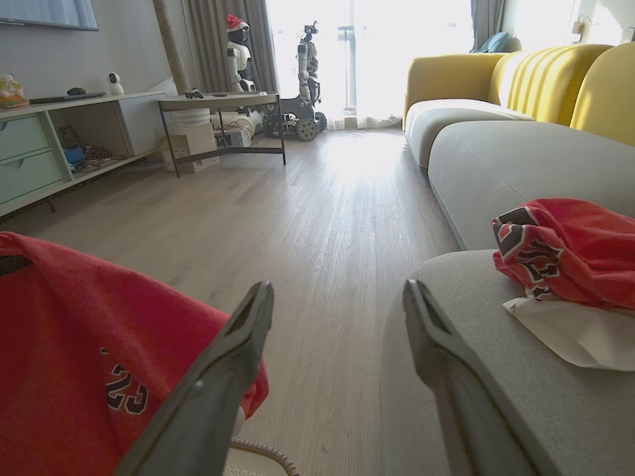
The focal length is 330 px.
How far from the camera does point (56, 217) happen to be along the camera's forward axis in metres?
1.753

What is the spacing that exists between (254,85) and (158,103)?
1.589 meters

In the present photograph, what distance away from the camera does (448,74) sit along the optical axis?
258.1 centimetres

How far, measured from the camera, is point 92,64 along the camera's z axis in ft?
7.517

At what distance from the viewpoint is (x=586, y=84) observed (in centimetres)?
131.7

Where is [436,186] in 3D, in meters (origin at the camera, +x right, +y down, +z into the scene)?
(0.520, -0.225, 1.408)

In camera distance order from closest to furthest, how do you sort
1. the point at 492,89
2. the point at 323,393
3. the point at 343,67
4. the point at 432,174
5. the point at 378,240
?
1. the point at 323,393
2. the point at 378,240
3. the point at 432,174
4. the point at 492,89
5. the point at 343,67

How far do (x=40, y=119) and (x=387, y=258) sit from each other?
1660 mm

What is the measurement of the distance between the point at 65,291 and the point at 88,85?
271.8cm

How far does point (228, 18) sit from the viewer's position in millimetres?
3227

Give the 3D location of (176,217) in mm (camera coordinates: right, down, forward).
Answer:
(-681, -97, 1636)

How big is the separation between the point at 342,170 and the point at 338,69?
6.878ft

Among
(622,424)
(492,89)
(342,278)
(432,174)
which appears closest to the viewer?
(622,424)

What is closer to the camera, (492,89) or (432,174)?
(432,174)

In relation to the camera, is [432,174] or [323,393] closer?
[323,393]

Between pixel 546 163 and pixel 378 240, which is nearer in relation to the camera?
pixel 546 163

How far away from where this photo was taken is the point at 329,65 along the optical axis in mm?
3713

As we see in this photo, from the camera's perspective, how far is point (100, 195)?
205.4cm

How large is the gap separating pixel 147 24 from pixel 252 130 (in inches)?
47.36

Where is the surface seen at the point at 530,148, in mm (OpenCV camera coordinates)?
(622, -262, 926)

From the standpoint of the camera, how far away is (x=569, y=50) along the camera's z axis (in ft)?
4.872

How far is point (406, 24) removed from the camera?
3.427m

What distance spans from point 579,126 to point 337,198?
1.121 metres
